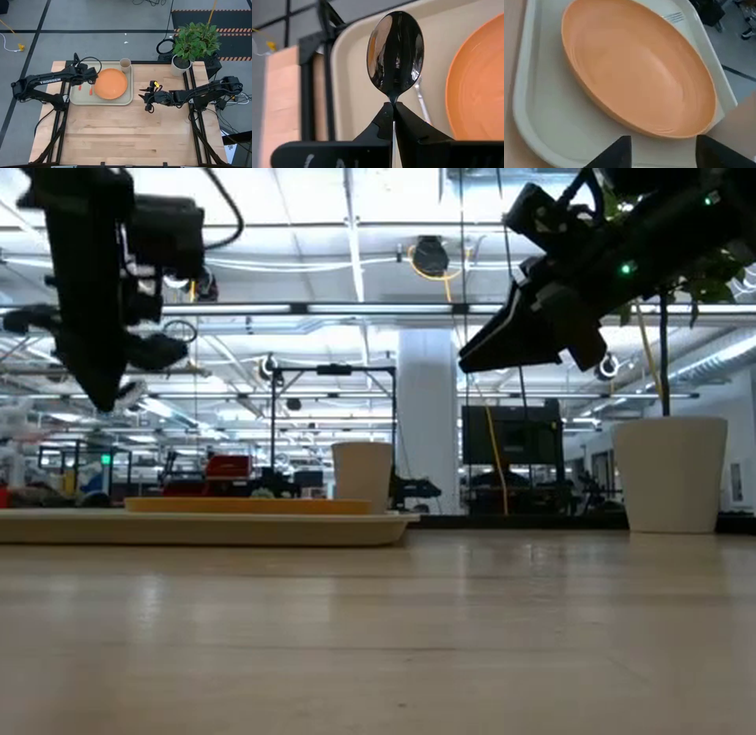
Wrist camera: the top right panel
sensor-to-plate at (637, 69) distance = 357 mm
gripper lateral delta to the plate at (637, 69) = left: 12 mm
